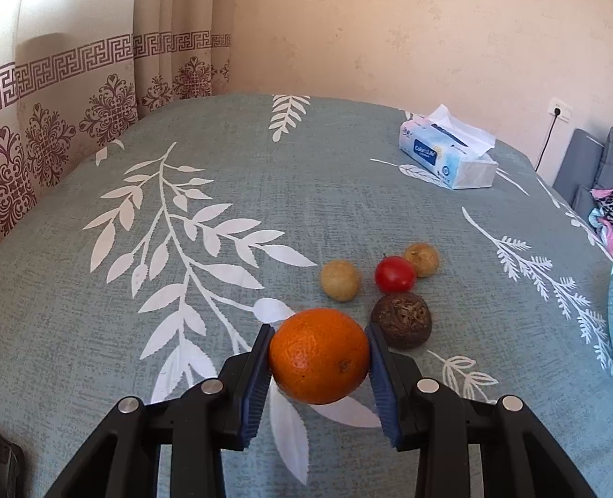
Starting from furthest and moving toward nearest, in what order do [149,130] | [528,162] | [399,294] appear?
1. [528,162]
2. [149,130]
3. [399,294]

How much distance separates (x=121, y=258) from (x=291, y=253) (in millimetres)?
135

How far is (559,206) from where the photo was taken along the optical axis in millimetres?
353

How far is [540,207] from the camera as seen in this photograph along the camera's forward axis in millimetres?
333

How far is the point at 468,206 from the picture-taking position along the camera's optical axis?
0.964 feet

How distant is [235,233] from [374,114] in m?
0.357

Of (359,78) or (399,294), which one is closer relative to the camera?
(399,294)

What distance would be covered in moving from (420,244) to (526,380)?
133mm

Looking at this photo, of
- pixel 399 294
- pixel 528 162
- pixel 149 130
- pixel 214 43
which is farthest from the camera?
pixel 214 43

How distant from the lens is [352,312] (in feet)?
0.597

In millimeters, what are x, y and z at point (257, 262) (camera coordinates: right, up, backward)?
(-36, -10, -208)

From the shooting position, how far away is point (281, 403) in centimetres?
13.4

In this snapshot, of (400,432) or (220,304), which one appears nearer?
(400,432)

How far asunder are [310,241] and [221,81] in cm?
94.5

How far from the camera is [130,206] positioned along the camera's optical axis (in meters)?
0.234

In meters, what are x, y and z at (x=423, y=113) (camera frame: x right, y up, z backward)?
(0.471, 0.557, -1.018)

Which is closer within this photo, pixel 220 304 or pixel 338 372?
pixel 338 372

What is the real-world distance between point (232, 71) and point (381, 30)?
579mm

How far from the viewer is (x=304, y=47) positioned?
0.870 meters

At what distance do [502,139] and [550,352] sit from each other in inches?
50.79

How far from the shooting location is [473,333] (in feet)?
0.572

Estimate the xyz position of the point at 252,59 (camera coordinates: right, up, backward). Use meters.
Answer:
(-0.209, 0.707, -0.894)

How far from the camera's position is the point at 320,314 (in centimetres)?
10.5
